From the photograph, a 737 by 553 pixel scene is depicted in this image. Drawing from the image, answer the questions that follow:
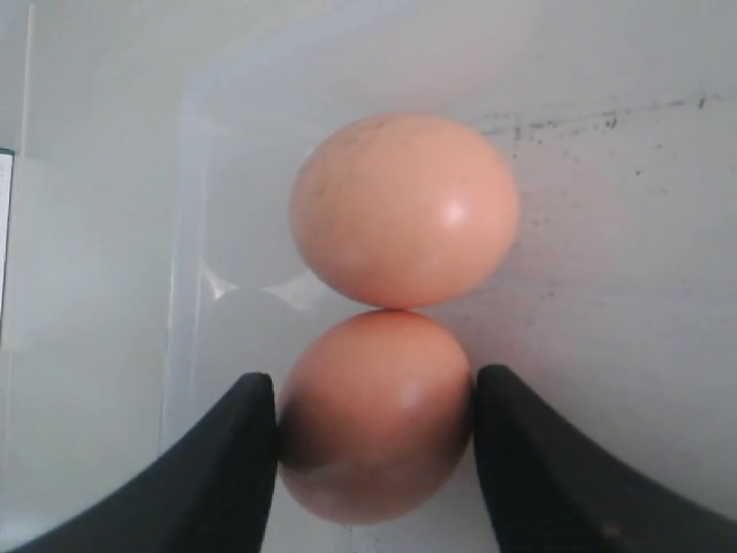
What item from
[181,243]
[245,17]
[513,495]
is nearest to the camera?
[513,495]

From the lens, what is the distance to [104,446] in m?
0.327

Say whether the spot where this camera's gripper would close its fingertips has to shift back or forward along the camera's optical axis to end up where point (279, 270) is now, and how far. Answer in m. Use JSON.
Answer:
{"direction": "forward", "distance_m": 0.085}

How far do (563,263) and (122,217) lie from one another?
0.278 m

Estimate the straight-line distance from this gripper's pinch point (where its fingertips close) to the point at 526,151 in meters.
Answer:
0.067

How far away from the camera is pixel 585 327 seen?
4.61 inches

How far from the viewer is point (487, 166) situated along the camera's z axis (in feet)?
0.332

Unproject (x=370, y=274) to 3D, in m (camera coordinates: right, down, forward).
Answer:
(0.001, 0.004, 0.105)

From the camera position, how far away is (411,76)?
15.7 centimetres

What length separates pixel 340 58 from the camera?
7.29 inches

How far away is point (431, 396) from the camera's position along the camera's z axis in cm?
10.1

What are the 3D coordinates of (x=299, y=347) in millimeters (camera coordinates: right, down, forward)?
(-22, 31, 191)

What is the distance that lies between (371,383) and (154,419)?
21.4cm

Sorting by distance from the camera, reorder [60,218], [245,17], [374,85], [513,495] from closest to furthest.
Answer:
[513,495]
[374,85]
[245,17]
[60,218]

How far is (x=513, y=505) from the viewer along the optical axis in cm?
9.5

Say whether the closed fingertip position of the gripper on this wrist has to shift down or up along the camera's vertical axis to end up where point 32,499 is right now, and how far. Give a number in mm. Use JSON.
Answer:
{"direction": "down", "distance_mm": 150}

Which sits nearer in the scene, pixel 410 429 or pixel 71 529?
pixel 71 529

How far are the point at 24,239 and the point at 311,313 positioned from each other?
41.3cm

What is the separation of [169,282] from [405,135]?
0.665ft

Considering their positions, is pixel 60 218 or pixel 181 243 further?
pixel 60 218

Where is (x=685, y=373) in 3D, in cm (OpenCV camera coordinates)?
(5.7, 2.2, 10.3)

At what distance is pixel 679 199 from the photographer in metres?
0.105

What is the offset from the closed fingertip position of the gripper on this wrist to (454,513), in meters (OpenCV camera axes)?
(0.020, 0.030, 0.019)

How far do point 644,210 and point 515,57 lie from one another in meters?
0.047

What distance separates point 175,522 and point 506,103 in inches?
4.28

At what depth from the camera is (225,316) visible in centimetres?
23.5

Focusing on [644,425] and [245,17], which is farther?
[245,17]
